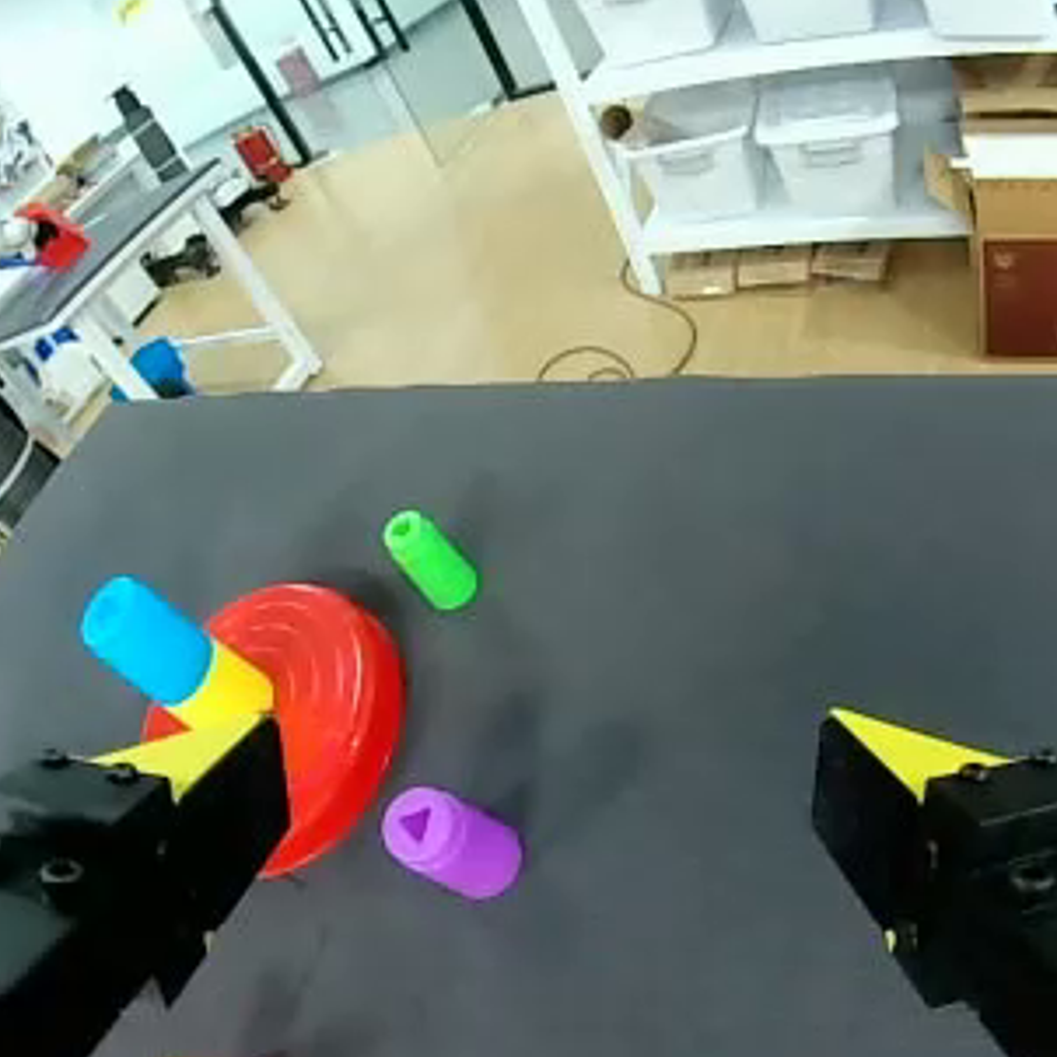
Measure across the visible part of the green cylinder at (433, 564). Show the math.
True span ≈ 5.9 cm
Opposite edges: (392, 517), (468, 604)
Span in the image = √((468 − 392)² + (604 − 517)²) = 116 px
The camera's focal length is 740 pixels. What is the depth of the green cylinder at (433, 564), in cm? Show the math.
Depth = focal length × true span / span in the image = 740 × 5.9 / 116 = 37.6 cm
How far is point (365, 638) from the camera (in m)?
0.358
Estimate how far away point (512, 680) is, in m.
0.339
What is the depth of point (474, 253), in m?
2.317
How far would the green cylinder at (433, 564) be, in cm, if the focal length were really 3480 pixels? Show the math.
Depth = focal length × true span / span in the image = 3480 × 5.9 / 116 = 177.0 cm
